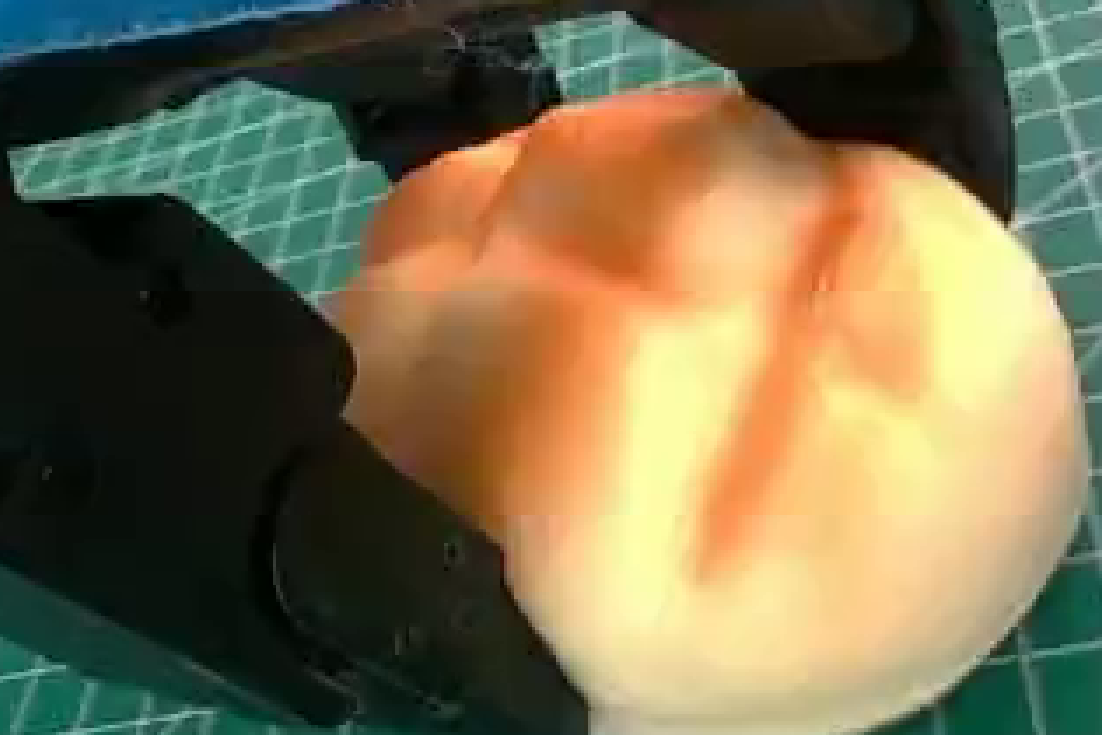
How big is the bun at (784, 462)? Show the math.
True size ≈ 6.4 cm
Endpoints: (533, 126), (950, 683)
Apparent size = √((950 − 533)² + (683 − 126)²) = 696 px
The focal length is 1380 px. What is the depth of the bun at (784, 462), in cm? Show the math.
Depth = focal length × true size / apparent size = 1380 × 6.4 / 696 = 12.7 cm
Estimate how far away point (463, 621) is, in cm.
10.1
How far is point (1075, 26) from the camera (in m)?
0.202
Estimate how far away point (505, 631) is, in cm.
10.5
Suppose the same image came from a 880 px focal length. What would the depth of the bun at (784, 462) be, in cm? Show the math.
Depth = focal length × true size / apparent size = 880 × 6.4 / 696 = 8.1 cm
